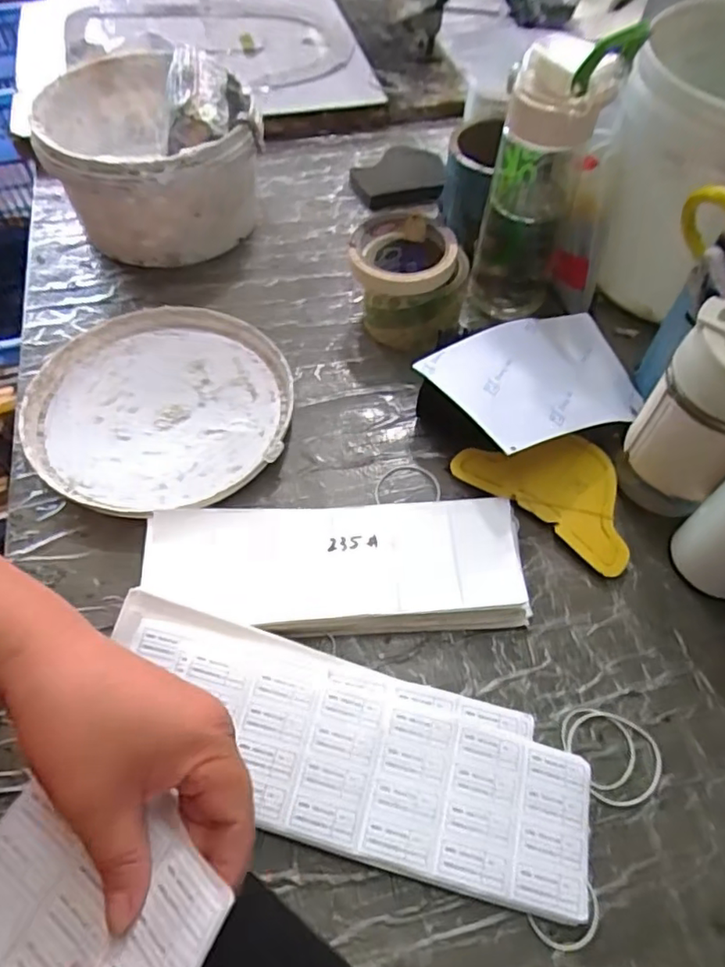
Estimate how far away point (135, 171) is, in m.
0.546
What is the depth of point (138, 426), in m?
0.499
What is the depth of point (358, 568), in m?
0.410
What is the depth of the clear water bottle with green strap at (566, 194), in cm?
50.7
